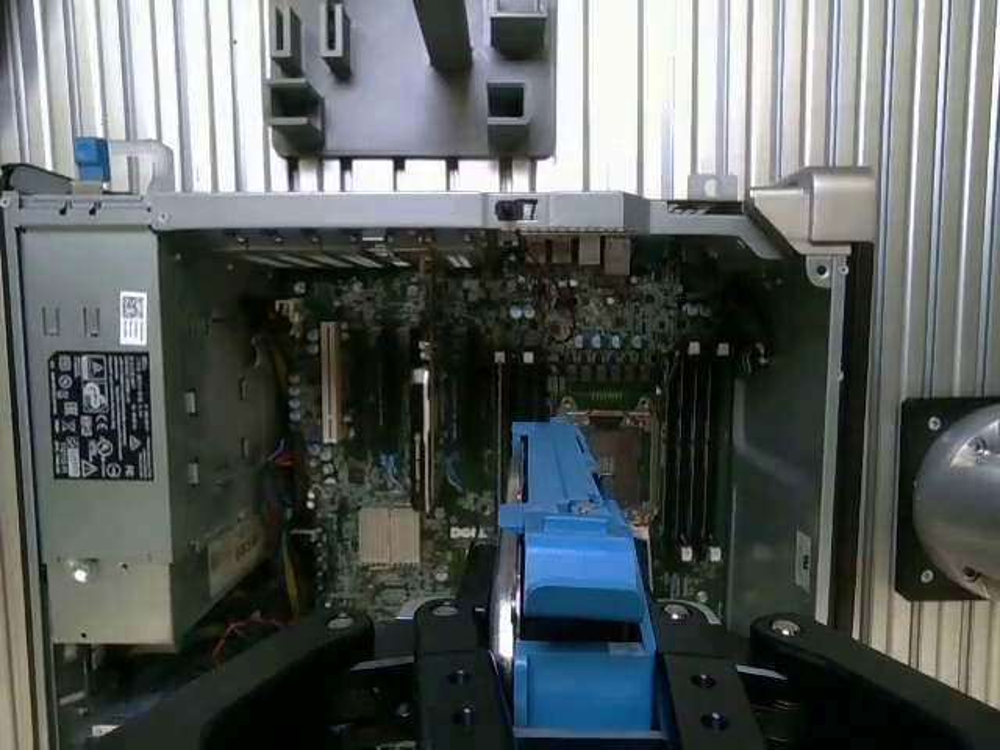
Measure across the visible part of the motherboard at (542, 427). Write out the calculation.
Real size ≈ 31.6 cm
Edge pixels: (293, 434), (724, 422)
Size in the image = sqrt((724 - 293)^2 + (434 - 422)^2) = 431 px
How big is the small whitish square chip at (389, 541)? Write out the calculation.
Real size ≈ 4.4 cm
Edge pixels: (389, 507), (389, 566)
Size in the image = 566 - 507 = 59 px
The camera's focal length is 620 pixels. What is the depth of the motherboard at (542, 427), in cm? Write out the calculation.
Distance from the camera = focal length * real size / size in the image = 620 * 31.6 / 431 = 45.5 cm
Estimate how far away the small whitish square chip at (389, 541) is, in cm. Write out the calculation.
Distance from the camera = focal length * real size / size in the image = 620 * 4.4 / 59 = 46.2 cm
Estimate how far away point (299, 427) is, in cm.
45.3
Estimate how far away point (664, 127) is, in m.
0.45
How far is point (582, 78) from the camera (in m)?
0.44
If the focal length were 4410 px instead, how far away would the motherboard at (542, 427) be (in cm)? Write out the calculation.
Distance from the camera = focal length * real size / size in the image = 4410 * 31.6 / 431 = 323.3 cm
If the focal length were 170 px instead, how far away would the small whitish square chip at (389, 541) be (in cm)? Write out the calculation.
Distance from the camera = focal length * real size / size in the image = 170 * 4.4 / 59 = 12.7 cm
